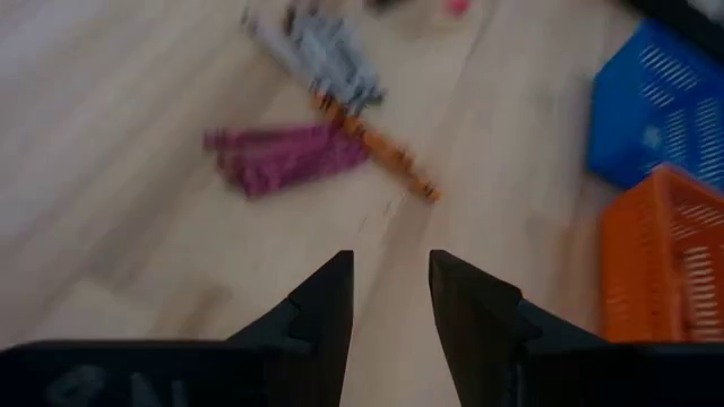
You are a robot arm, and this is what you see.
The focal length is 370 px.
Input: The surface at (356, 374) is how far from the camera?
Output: 20.2 centimetres
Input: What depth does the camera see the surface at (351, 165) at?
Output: 24.0 centimetres
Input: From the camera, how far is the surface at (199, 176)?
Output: 21.2 centimetres
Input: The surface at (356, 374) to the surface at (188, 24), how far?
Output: 24.8 centimetres
